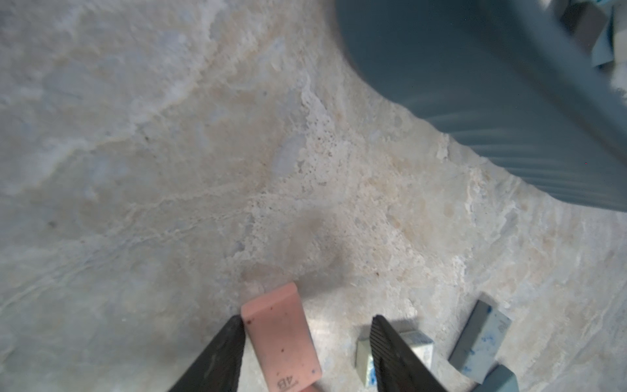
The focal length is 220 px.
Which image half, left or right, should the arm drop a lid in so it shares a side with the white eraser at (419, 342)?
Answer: right
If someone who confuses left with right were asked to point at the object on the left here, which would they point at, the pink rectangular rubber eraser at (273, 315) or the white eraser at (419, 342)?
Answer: the white eraser
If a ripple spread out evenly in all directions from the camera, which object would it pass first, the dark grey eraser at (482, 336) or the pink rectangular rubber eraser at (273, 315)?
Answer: the pink rectangular rubber eraser
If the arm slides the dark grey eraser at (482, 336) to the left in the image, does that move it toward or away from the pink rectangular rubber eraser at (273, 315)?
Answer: toward
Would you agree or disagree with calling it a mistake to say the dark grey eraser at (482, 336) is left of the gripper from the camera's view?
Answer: agree
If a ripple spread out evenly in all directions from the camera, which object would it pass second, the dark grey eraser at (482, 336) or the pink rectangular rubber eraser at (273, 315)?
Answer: the dark grey eraser
